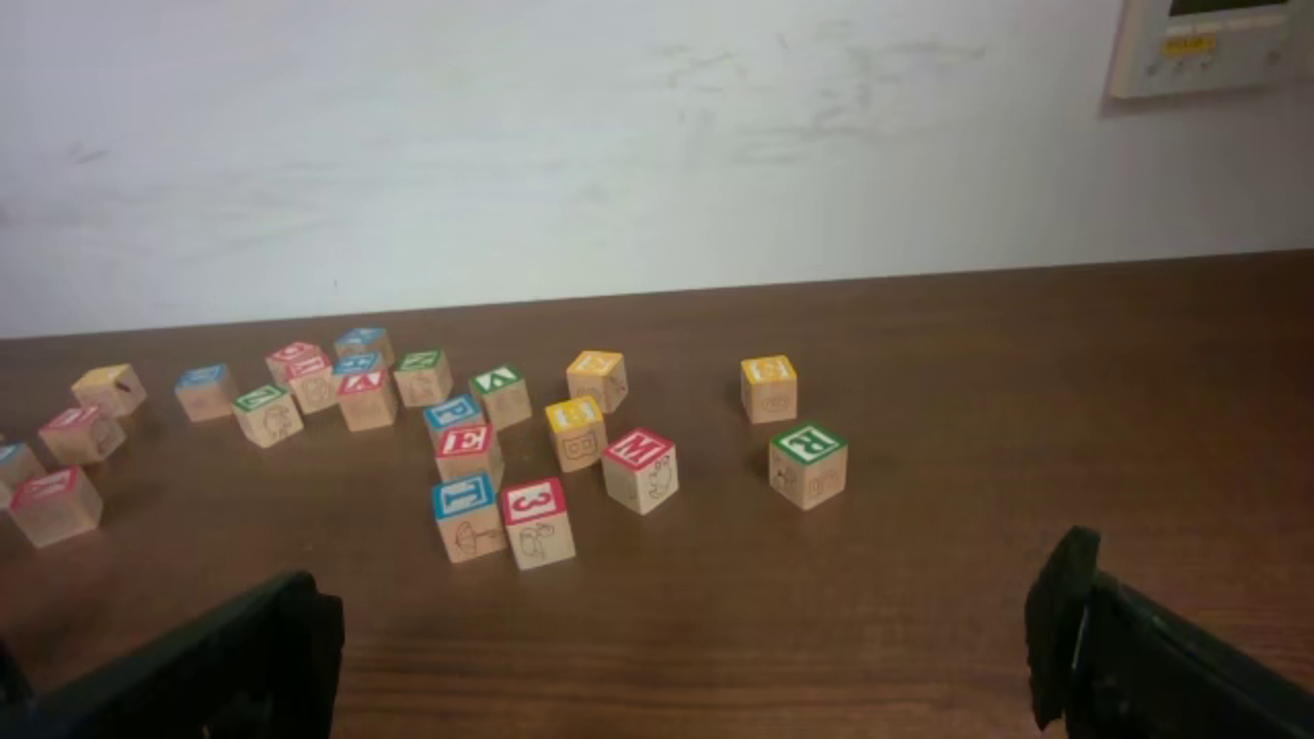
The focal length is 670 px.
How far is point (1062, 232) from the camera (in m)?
0.58
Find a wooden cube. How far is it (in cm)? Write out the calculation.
Position in the image: (641, 473)
Edge pixels: (609, 494), (673, 446)
Size in pixels = sqrt((673 - 609)^2 + (494 - 446)^2) = 80 px
Physical size: about 4.6 cm
Depth = focal length * physical size / size in pixels = 670 * 4.6 / 80 = 38.5 cm
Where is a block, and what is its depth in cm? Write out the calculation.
Position in the image: (809, 450)
Edge pixels: (807, 425), (807, 508)
Size in pixels = 508 - 425 = 83 px
Physical size: about 4.4 cm
Depth = focal length * physical size / size in pixels = 670 * 4.4 / 83 = 35.5 cm
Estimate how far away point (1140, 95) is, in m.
0.51
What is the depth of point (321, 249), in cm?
62.4
